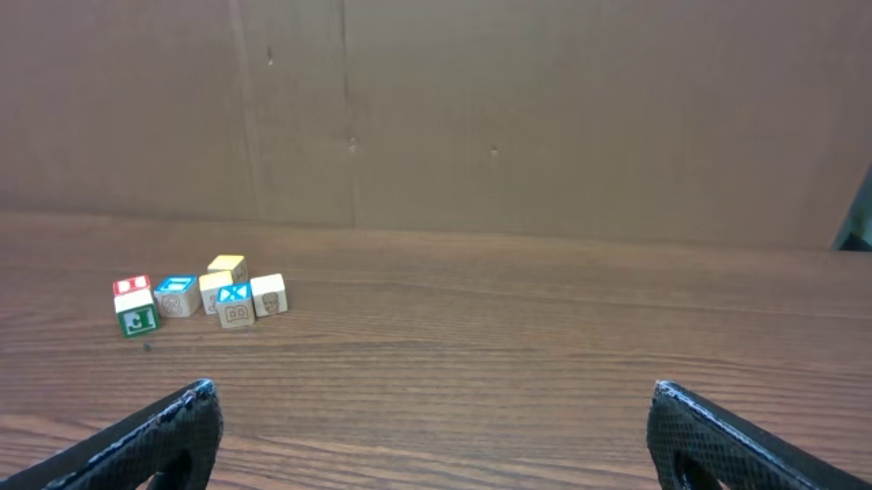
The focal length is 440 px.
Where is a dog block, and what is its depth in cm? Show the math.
Pixel: (267, 285)
Endpoints: (265, 277), (272, 313)
Span in the image = sqrt((272 - 265)^2 + (313 - 277)^2) = 37 px
True span ≈ 3.7 cm
Distance from the camera = focal length * true span / span in the image = 440 * 3.7 / 37 = 44.0 cm
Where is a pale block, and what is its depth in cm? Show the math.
Pixel: (177, 293)
Endpoints: (177, 275), (177, 316)
Span in the image = 316 - 275 = 41 px
True span ≈ 4.1 cm
Distance from the camera = focal length * true span / span in the image = 440 * 4.1 / 41 = 44.0 cm
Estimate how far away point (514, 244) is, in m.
0.603
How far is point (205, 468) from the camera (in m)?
0.089
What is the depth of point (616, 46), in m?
0.518
